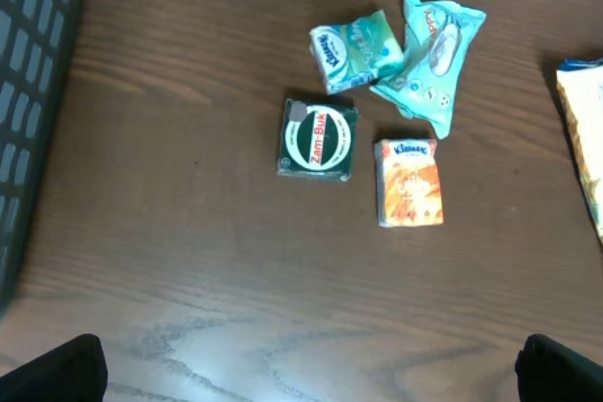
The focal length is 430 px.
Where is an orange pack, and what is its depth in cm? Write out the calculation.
Location: (407, 174)
Edges: (406, 139), (411, 224)
Span in the image = sqrt((411 - 406)**2 + (224 - 139)**2) = 85 px
Real span ~ 7.2 cm
Distance from the camera = focal length * real span / span in the image = 430 * 7.2 / 85 = 36.4 cm
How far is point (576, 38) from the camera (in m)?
0.417
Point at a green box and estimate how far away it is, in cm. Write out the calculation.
Location: (318, 128)
Edges: (313, 176), (322, 104)
Span in the image = sqrt((322 - 313)**2 + (176 - 104)**2) = 73 px
Real span ~ 6.2 cm
Distance from the camera = focal length * real span / span in the image = 430 * 6.2 / 73 = 36.5 cm
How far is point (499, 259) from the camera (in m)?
0.393
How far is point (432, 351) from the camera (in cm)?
38.2
